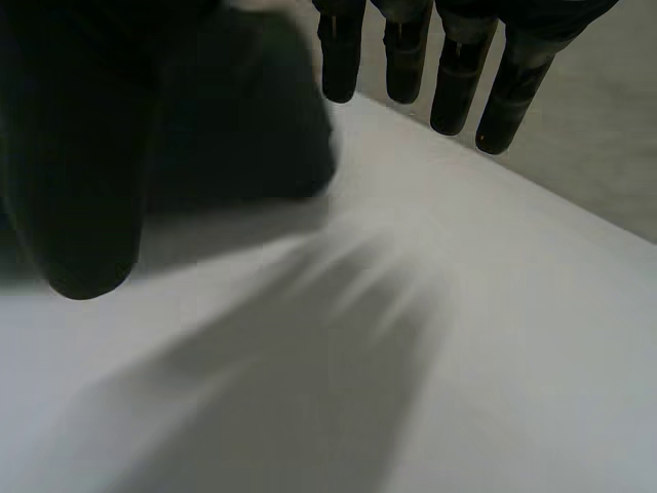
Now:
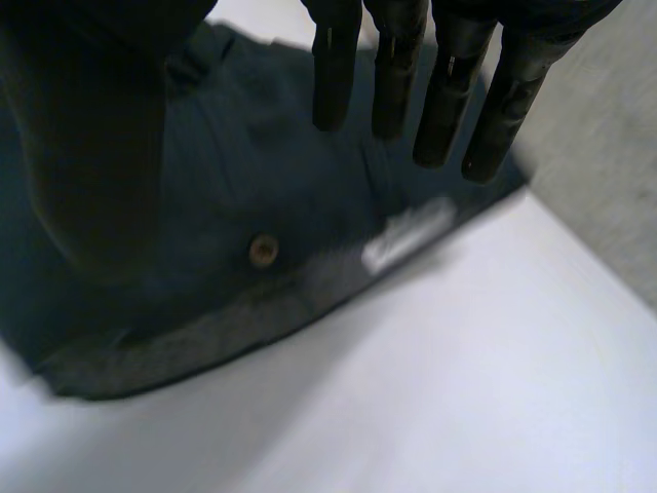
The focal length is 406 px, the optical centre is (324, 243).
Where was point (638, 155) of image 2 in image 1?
[634, 117]
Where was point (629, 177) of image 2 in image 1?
[633, 140]
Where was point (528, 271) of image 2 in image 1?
[569, 257]
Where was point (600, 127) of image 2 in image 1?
[587, 101]
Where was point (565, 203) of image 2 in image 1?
[575, 184]
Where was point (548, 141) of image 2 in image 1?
[539, 128]
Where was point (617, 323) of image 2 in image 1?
out of view
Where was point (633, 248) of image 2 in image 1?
out of view
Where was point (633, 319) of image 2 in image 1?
out of view
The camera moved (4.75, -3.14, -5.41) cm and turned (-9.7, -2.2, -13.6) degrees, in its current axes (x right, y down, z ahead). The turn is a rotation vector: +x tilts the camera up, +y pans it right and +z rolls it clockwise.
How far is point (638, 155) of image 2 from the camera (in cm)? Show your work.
Match in image 1: (634, 117)
Lens distortion: small
With the camera's turn undone = (634, 117) rotated by (9.7, 2.2, 13.6) degrees = (709, 120)
Parallax in x = 709 - 638 = 71 px
Pixels from centre = 709 - 324 = 385 px
Depth = (focal length · move right - pixels from centre · move ahead) / parallax = (406 · 4.75 - 385 · (-5.41)) / 71 = (1928.5 - (-2082.85)) / 71 = 4011.35 / 71 = 56.5 cm
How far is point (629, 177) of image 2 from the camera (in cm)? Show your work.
Match in image 1: (633, 140)
Lens distortion: small
With the camera's turn undone = (633, 140) rotated by (9.7, 2.2, 13.6) degrees = (698, 145)
Parallax in x = 698 - 629 = 69 px
Pixels from centre = 698 - 324 = 374 px
Depth = (focal length · move right - pixels from centre · move ahead) / parallax = (406 · 4.75 - 374 · (-5.41)) / 69 = (1928.5 - (-2023.34)) / 69 = 3951.84 / 69 = 57.3 cm
